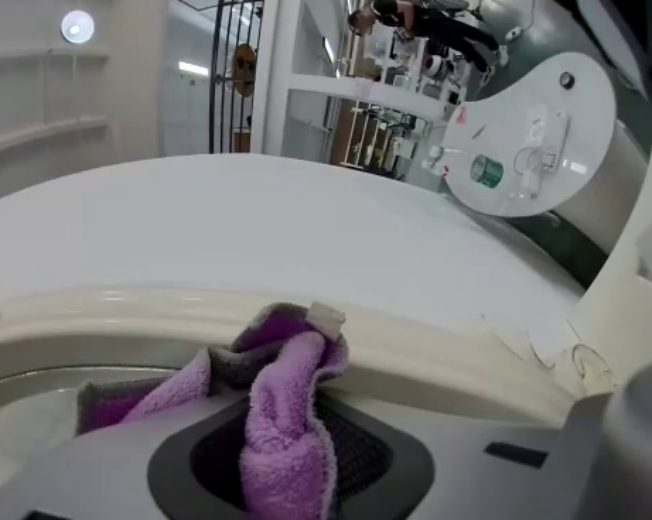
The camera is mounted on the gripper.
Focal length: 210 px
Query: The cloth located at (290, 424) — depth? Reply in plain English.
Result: I'd estimate 6.6 centimetres.
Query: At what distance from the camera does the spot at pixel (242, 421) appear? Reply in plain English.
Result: Close to 6.4 centimetres.
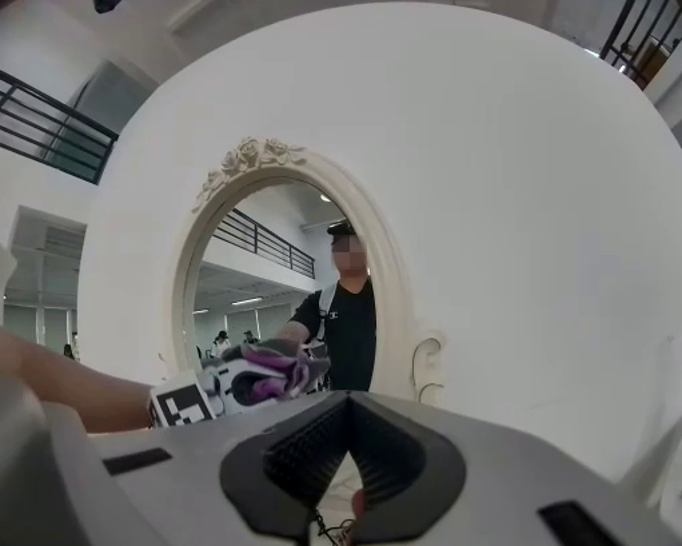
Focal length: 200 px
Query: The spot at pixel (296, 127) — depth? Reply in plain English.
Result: I'd estimate 37.1 centimetres.
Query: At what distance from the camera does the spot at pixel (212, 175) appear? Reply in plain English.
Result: Close to 40.0 centimetres.
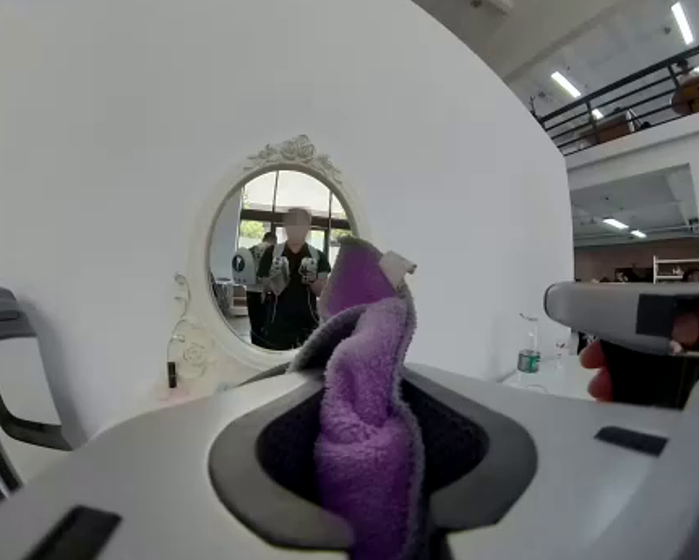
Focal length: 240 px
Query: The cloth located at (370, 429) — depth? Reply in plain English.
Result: I'd estimate 7.7 centimetres.
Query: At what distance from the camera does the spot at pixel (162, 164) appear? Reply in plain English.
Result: Close to 55.8 centimetres.
